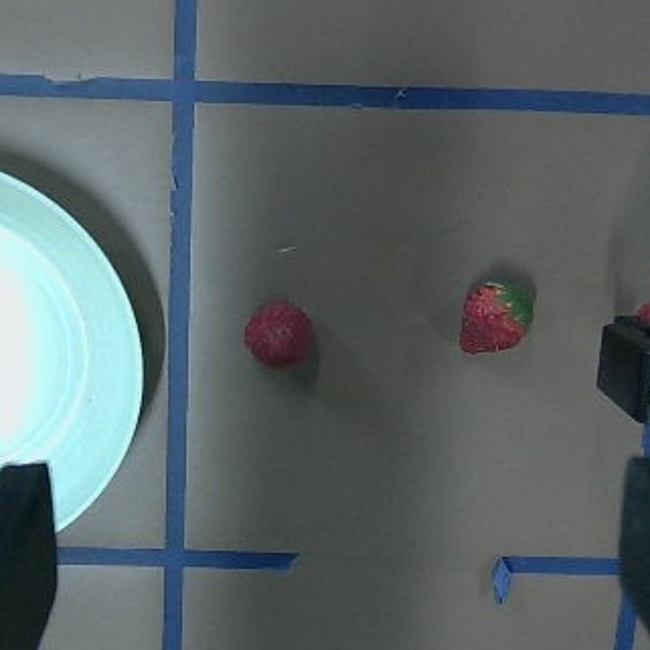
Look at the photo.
Which way should I jog the tool to line it up with the red strawberry located at [497, 310], left or right?
Answer: right
how far ahead along the gripper direction is the red strawberry located at [497, 310]
I need it in millimeters.
Answer: 270
